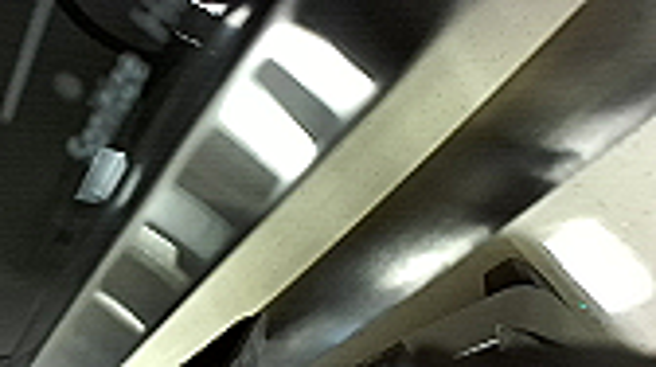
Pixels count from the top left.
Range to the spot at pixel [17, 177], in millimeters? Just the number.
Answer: 196
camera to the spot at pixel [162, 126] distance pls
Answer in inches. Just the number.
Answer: 7.7
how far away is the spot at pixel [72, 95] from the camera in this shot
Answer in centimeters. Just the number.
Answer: 17.5
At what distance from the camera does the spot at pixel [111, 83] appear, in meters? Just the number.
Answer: 0.176
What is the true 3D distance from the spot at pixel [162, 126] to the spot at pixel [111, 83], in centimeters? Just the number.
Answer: 3.2
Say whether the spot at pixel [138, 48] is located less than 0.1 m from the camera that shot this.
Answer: no
